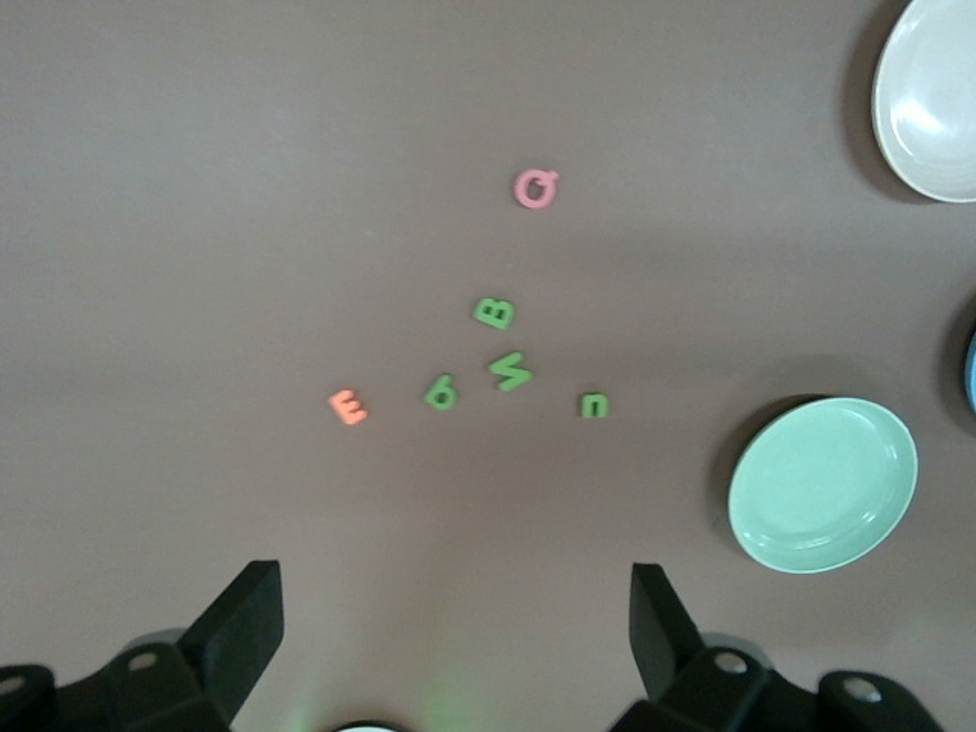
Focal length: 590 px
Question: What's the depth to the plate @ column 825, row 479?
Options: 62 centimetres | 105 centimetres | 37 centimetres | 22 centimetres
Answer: 62 centimetres

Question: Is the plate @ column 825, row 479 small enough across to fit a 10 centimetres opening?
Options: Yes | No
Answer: No

